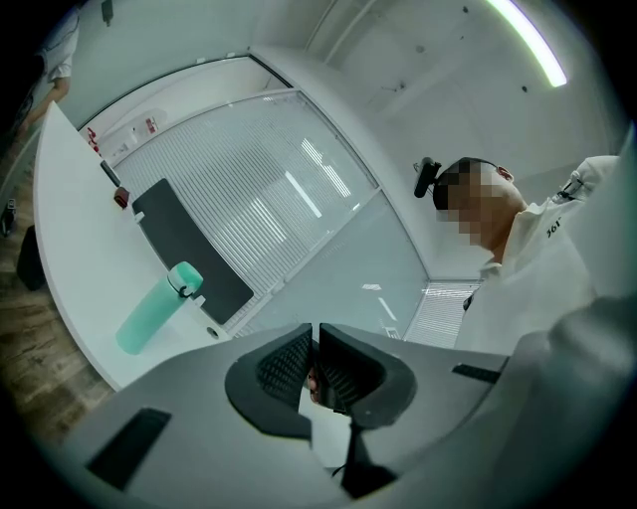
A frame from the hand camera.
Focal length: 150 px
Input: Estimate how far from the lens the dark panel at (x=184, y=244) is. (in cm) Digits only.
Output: 60
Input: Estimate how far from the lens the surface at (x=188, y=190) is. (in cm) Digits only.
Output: 65
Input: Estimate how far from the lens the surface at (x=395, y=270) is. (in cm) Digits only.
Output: 130
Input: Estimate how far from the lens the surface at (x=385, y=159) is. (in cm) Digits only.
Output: 143
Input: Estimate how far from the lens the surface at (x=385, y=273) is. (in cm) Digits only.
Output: 123
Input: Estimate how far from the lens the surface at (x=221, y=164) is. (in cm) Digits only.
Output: 74
